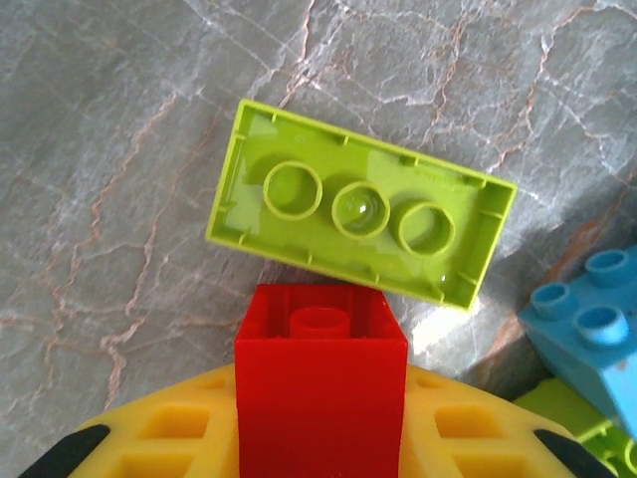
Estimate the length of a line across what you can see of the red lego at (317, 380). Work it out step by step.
Real size ≈ 3.1 cm
Endpoints: (236, 380), (405, 380)
Apparent size = 405 − 236 = 169 px
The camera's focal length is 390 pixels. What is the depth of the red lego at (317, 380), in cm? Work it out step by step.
Distance from the camera = focal length × real size ÷ apparent size = 390 × 3.1 ÷ 169 = 7.2 cm
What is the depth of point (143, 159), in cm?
9.7
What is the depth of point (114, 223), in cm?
10.0
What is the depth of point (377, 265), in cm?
9.7
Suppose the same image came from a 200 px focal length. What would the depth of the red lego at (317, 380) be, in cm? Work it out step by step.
Distance from the camera = focal length × real size ÷ apparent size = 200 × 3.1 ÷ 169 = 3.7 cm
